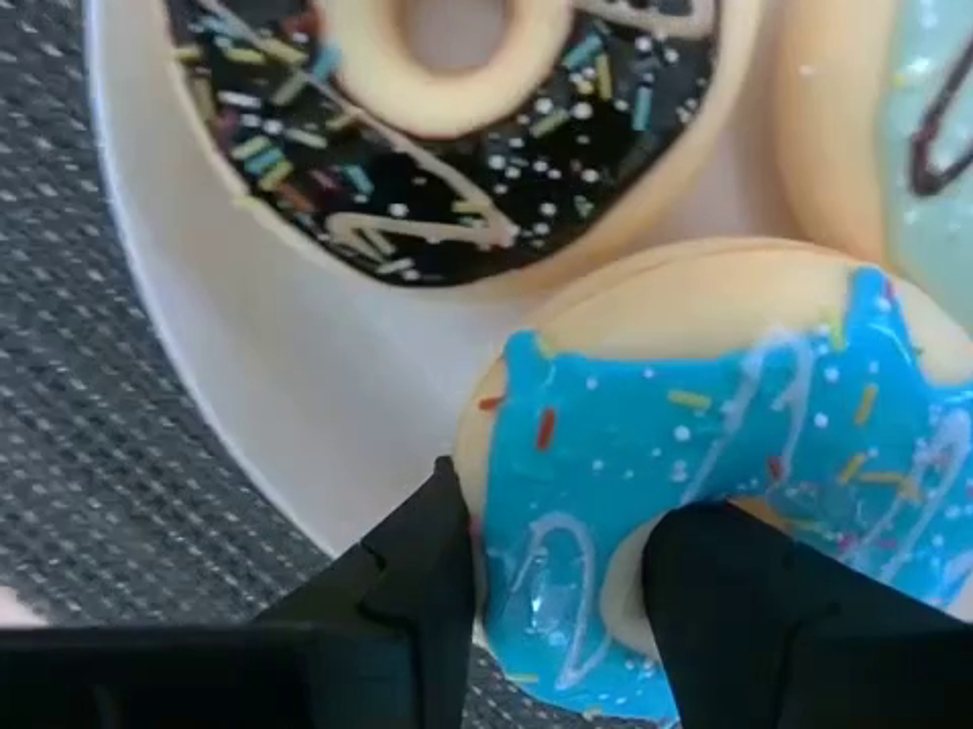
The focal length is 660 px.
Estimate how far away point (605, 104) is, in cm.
8.1
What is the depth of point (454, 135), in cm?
8.4
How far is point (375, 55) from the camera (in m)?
0.08
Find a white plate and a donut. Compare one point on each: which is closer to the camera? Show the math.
White plate: at (328, 365), depth ~ 12.0 cm
Donut: at (436, 180), depth ~ 8.5 cm
Compare the depths: 8.5 < 12.0
Answer: donut
